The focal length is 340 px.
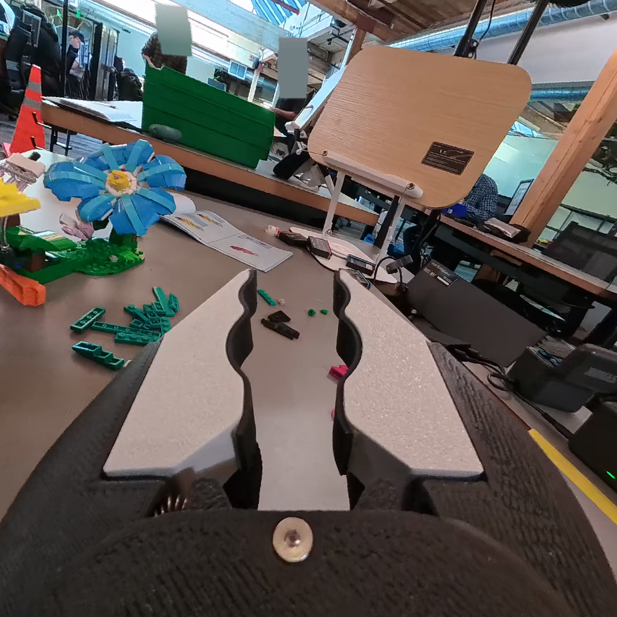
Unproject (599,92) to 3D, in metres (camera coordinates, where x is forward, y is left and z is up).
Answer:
(2.321, -1.922, 1.436)

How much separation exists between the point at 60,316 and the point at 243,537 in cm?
26.2

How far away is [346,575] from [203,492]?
2.7 cm

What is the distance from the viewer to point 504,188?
4217 millimetres

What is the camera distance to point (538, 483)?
0.063 m

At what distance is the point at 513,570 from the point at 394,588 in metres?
0.017

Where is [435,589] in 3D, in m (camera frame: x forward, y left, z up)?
(0.046, -0.017, -0.037)

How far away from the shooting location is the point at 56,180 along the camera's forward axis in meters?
0.285

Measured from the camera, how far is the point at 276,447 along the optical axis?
0.213 meters

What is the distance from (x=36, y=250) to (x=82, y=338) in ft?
0.252

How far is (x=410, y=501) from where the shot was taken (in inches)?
2.65

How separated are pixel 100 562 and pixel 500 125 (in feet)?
2.127

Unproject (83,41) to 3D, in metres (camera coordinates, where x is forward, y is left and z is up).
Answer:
(4.474, 3.089, 3.652)

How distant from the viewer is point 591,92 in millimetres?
2378

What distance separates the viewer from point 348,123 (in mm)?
648

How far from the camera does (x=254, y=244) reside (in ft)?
1.802

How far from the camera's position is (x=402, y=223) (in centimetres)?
317.2
